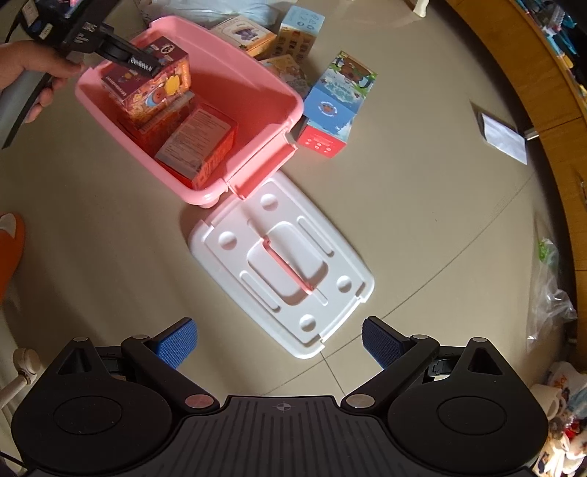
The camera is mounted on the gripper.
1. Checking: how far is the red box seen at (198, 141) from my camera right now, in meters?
0.339 meters.
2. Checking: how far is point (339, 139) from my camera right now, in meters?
0.391 meters.
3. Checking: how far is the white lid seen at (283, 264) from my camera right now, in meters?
0.414 meters.
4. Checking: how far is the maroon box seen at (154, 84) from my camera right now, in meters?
0.263 meters.
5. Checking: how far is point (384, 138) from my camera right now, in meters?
0.488 meters.
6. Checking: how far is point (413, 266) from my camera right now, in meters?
0.489 meters.
